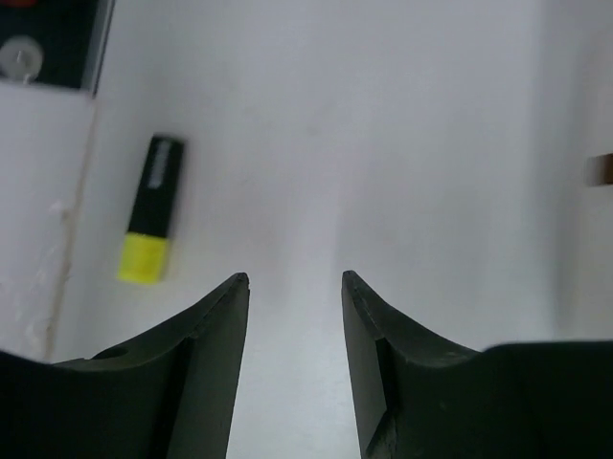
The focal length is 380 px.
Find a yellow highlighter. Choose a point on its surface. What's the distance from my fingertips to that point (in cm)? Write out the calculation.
Where the fingertips would meet: pixel (295, 281), depth ≈ 14.9 cm
Yellow highlighter: pixel (149, 222), depth ≈ 26.1 cm
Forward = object depth − fingertip depth = 26.1 − 14.9 = 11.2 cm
Right of the fingertips ≈ -10.4 cm
Down from the fingertips ≈ -2.6 cm
Distance = √(forward² + right² + down²) = √(11.2² + (-10.4)² + (-2.6)²) = 15.5 cm
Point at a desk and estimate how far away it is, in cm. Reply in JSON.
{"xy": [403, 143], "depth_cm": 29.7}
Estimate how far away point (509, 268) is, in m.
0.30
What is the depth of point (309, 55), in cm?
29.4
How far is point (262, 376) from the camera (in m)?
0.28
